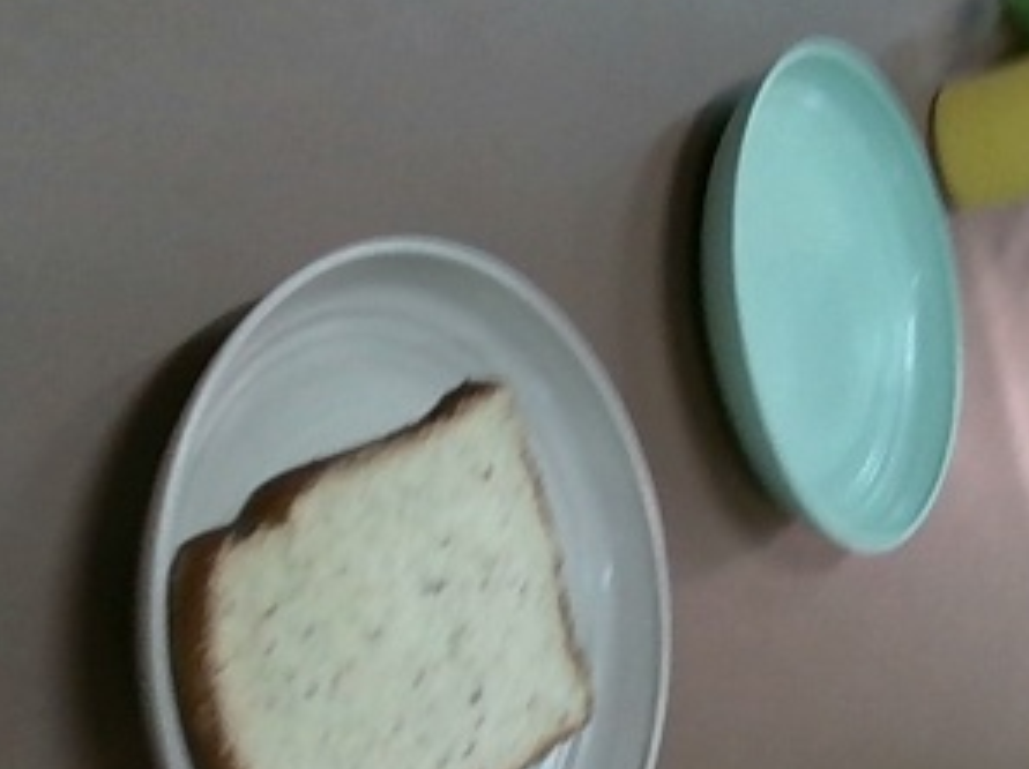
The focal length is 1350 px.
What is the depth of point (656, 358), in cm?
48.2
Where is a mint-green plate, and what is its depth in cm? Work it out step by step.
Position in the image: (829, 268)
Edges: (803, 44), (860, 550)
Size in the image = √((860 - 803)² + (550 - 44)²) = 509 px
Physical size ≈ 20.0 cm
Distance from the camera = focal length × physical size / size in the image = 1350 × 20.0 / 509 = 53.0 cm
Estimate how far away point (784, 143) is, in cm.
54.0
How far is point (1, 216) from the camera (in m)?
0.298
